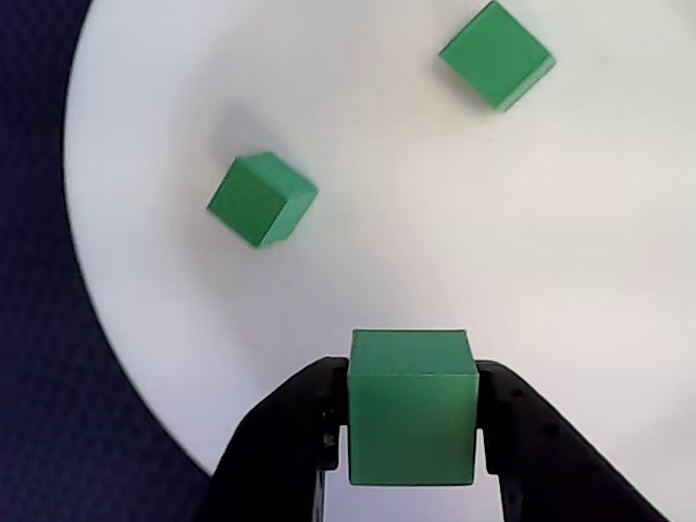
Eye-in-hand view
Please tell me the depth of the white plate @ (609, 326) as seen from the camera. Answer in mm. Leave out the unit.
170
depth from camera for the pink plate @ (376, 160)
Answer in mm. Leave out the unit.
not visible
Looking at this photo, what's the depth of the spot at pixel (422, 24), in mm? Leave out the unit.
170
